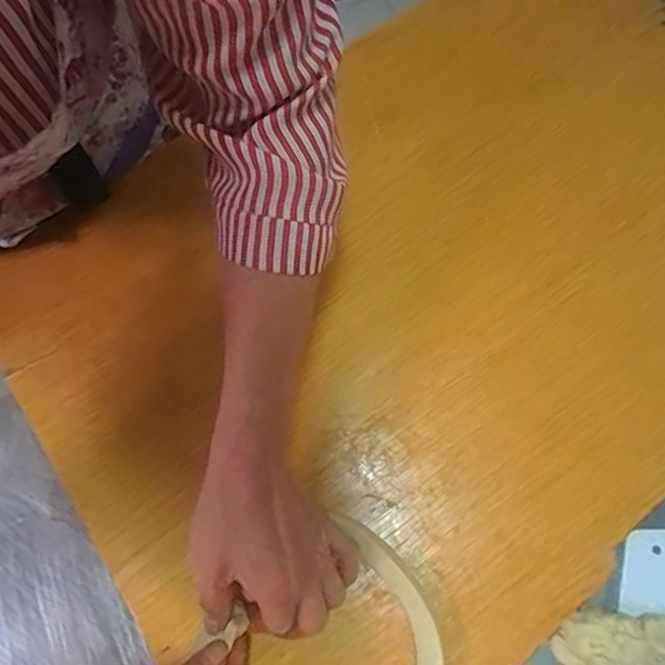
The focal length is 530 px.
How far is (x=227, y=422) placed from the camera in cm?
32.3

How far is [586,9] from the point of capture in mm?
567

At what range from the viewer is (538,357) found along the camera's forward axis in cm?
43.8

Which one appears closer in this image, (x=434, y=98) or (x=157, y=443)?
(x=157, y=443)

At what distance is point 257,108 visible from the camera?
0.920 ft

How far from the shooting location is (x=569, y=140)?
51.1cm

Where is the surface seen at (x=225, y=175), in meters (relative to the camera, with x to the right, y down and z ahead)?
(-0.061, -0.091, 0.313)

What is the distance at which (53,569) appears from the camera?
1.309ft

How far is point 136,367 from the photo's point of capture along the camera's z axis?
0.44m

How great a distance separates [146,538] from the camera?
1.301 feet

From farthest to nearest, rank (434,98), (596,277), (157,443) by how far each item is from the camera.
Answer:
(434,98)
(596,277)
(157,443)

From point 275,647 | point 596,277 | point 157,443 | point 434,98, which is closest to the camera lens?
point 275,647

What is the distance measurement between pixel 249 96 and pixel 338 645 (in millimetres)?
358

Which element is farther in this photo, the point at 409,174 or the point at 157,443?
the point at 409,174

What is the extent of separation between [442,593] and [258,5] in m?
0.38

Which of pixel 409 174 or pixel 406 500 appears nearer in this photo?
pixel 406 500

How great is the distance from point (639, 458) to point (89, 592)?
426 millimetres

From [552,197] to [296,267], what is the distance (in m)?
0.30

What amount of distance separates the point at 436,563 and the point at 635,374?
8.91 inches

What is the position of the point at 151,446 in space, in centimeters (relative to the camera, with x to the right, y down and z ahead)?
(-13.5, 8.6, 41.2)

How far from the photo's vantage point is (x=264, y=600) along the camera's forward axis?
319 millimetres

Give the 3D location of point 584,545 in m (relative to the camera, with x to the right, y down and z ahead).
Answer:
(0.192, 0.162, 0.389)

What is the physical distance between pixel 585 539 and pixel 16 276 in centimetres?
50.8
